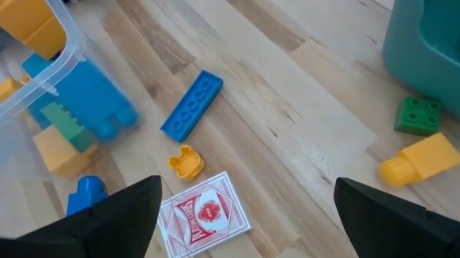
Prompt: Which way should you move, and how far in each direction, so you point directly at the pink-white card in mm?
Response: left by 34 millimetres, down by 114 millimetres

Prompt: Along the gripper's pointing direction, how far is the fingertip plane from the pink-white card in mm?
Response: about 127 millimetres

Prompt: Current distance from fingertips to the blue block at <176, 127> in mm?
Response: about 227 millimetres

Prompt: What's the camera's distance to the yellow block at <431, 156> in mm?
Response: about 228 millimetres

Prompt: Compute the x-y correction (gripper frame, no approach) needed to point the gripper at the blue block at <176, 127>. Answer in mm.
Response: left by 72 millimetres, down by 39 millimetres

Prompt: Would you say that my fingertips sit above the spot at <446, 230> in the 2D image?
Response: yes

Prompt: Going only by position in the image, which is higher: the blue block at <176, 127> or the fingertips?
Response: the blue block at <176, 127>

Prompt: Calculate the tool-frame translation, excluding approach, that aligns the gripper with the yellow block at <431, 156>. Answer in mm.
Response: right by 174 millimetres, down by 36 millimetres

